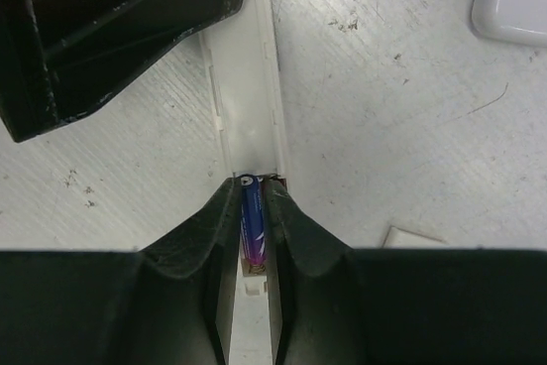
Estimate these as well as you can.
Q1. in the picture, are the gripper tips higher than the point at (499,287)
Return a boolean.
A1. true

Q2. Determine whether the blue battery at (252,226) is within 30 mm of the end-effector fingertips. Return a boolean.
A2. true

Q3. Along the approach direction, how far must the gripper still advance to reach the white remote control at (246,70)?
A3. 4.0 cm

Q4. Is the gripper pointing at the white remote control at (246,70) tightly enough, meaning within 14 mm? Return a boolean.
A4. false

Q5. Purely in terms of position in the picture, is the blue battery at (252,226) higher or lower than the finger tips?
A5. lower

